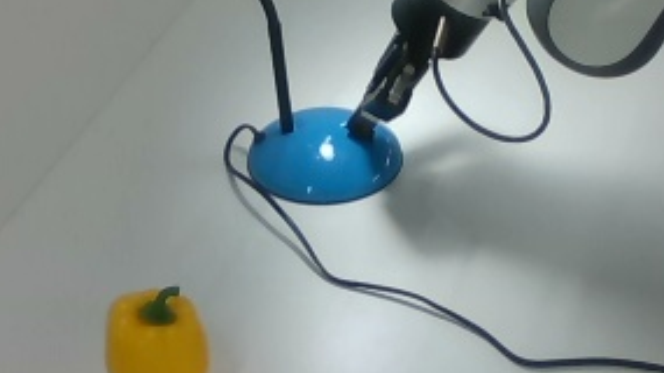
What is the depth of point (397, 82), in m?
1.16
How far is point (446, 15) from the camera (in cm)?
113.4
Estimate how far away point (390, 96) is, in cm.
115.3
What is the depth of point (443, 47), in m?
1.14
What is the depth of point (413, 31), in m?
1.14
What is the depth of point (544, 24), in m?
1.00
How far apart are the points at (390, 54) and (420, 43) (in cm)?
4.2
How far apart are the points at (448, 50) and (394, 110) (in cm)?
6.6
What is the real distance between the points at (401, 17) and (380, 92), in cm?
6.2
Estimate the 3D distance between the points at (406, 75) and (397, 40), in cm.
5.0
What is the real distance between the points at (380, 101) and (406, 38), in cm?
5.5
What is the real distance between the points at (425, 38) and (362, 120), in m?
0.12
